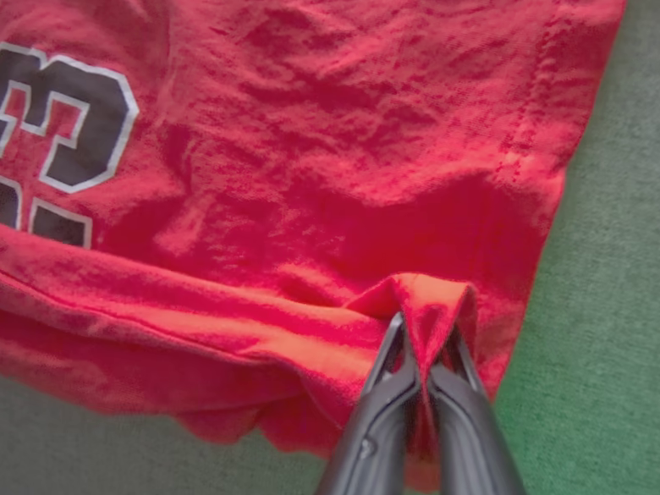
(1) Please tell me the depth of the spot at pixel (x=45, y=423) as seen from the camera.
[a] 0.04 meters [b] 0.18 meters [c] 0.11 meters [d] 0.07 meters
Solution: b
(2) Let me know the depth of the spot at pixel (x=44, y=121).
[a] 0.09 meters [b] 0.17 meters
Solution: b
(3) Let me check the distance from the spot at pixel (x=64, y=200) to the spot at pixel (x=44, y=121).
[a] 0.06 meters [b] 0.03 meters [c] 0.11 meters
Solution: b
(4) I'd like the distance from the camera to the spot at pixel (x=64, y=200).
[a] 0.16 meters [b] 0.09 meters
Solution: a
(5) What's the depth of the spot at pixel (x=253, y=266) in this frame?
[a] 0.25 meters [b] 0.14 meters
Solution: b
